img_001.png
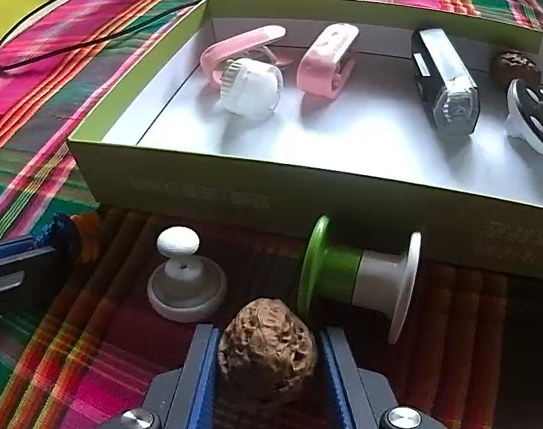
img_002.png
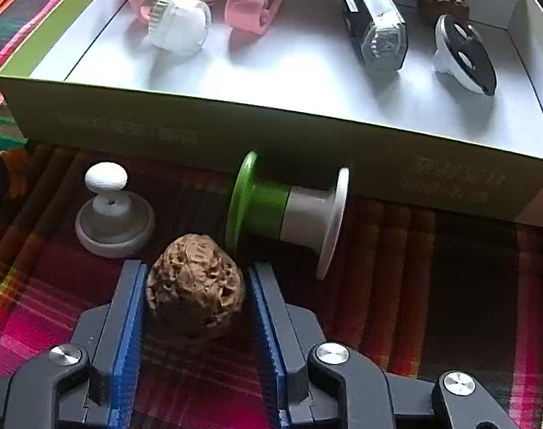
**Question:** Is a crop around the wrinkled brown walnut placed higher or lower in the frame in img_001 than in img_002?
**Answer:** Lower

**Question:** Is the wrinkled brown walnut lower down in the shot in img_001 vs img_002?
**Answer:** Yes

